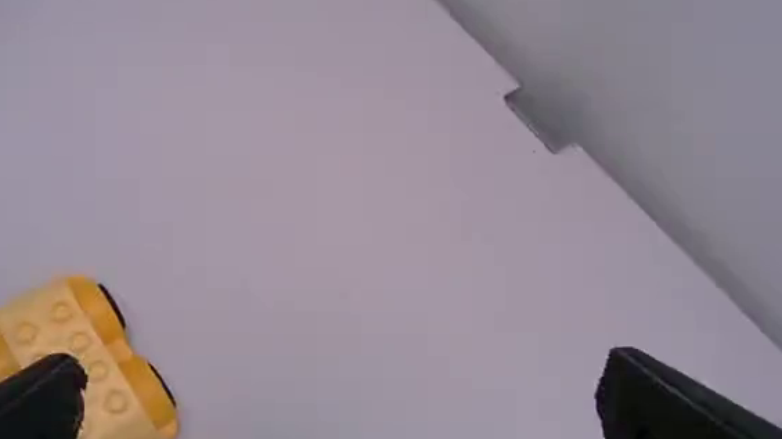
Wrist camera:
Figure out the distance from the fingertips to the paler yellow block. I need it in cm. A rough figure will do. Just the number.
20

